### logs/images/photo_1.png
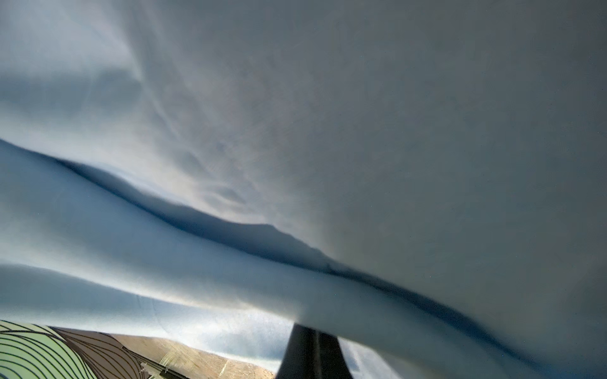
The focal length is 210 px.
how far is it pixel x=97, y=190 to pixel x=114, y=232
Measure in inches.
0.7
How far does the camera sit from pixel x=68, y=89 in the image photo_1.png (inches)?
2.6
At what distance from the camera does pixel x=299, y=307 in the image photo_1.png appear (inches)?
3.1
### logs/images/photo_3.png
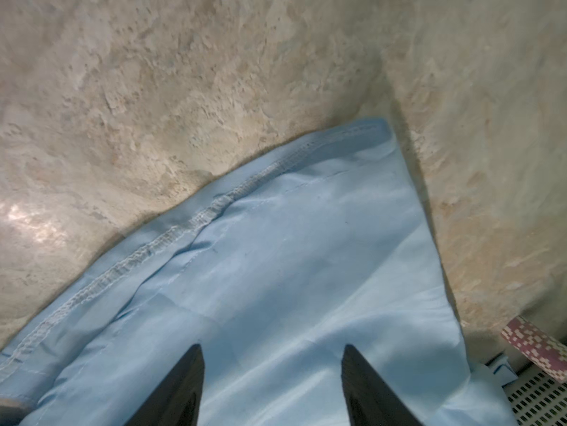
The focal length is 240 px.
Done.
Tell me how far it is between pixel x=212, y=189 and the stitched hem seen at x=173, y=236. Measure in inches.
1.2
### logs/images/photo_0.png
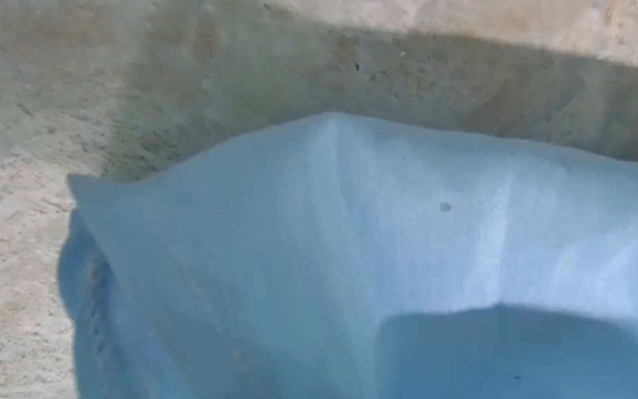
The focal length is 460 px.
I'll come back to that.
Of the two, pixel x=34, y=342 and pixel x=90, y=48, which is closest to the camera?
pixel x=90, y=48
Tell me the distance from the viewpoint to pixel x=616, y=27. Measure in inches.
4.7
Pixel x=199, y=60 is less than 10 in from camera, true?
Yep
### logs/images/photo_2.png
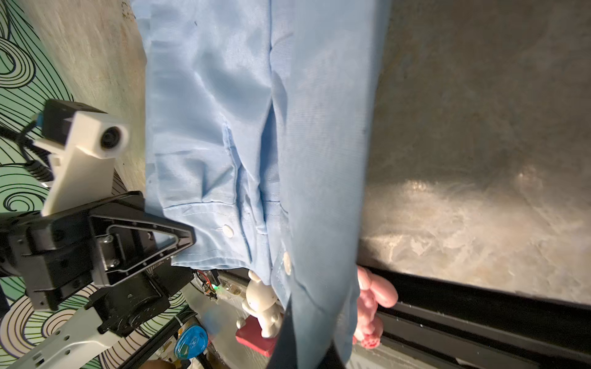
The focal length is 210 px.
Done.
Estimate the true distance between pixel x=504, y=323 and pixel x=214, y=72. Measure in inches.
9.4
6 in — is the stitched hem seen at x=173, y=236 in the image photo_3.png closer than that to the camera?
Yep
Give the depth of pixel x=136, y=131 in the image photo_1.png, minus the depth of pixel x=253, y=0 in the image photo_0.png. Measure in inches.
-2.1
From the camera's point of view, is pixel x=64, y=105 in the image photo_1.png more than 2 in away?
Yep
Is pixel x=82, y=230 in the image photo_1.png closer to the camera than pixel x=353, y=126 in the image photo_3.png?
Yep
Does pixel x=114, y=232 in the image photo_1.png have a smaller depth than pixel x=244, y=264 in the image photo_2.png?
Yep
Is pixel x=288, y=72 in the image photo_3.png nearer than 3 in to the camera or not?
Nope
